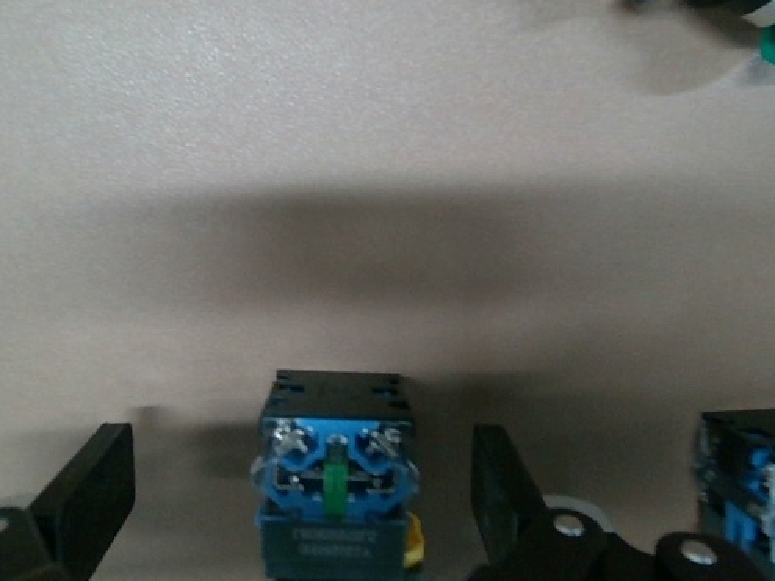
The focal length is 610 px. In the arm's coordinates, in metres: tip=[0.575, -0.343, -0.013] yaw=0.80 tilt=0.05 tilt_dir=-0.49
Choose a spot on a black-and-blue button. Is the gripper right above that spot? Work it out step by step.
Black-and-blue button: pixel (334, 464)
Spot straight below the gripper: (303, 441)
Gap right in the image ≈ 0.008 m
Gap up in the image ≈ 0.010 m (as if seen from straight overhead; perspective puts the point's pixel below the landing spot)
Image right, in the arm's axes = (cos(yaw), sin(yaw)) = (cos(0.80), sin(0.80)) = (0.697, 0.717)
Image up, in the arm's axes = (-sin(yaw), cos(yaw)) = (-0.717, 0.697)
Move = gap right * image right + gap up * image up = 0.008 * (0.697, 0.717) + 0.010 * (-0.717, 0.697) = (-0.002, 0.013) m
Goal = tip + move = (0.575, -0.343) + (-0.002, 0.013) = (0.573, -0.330) m
Length of the move = sqrt((-0.002)^2 + 0.013^2) = 0.013 m
Lined up (within 0.02 m)? 0.013 < 0.02, so yes
